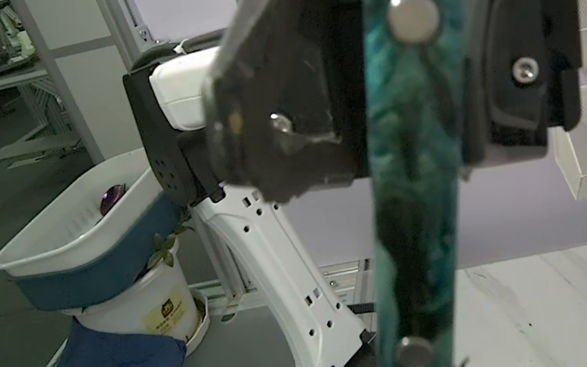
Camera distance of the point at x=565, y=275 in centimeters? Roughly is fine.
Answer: 68cm
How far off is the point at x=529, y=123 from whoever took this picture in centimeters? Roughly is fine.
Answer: 12cm
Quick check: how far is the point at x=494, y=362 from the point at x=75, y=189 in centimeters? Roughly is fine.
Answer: 66cm
